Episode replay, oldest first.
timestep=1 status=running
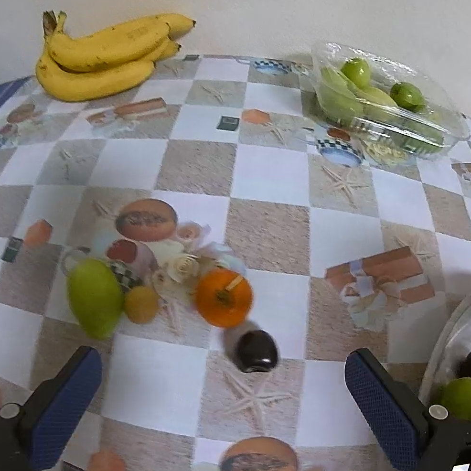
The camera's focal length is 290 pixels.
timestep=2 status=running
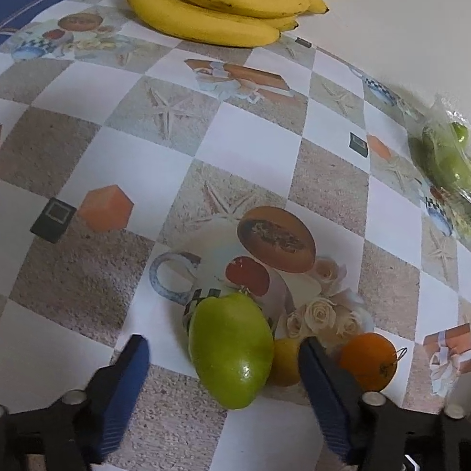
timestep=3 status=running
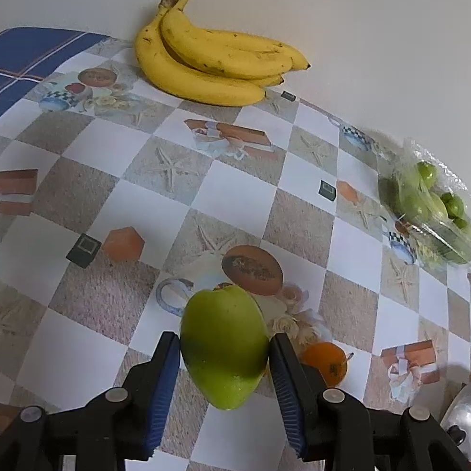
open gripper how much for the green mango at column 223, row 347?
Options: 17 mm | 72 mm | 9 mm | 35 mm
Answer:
35 mm
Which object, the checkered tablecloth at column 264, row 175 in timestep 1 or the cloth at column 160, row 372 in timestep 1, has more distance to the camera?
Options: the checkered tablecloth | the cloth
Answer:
the checkered tablecloth
